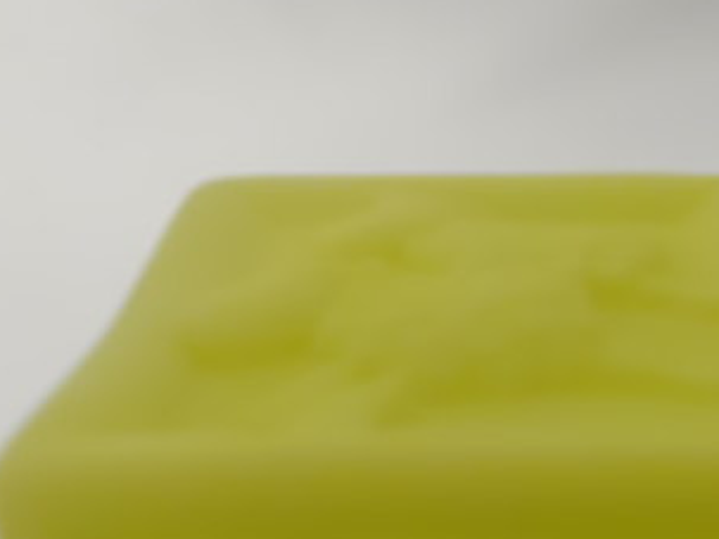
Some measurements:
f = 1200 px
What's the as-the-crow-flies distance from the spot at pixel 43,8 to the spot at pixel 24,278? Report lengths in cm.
about 7.4 cm
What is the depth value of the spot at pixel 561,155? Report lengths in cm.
about 31.1 cm
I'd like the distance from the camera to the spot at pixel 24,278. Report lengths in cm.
about 33.8 cm
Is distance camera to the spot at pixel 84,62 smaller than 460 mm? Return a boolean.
true
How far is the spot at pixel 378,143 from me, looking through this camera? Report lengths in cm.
about 31.5 cm
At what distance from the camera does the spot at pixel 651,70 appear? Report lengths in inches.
about 11.8 in
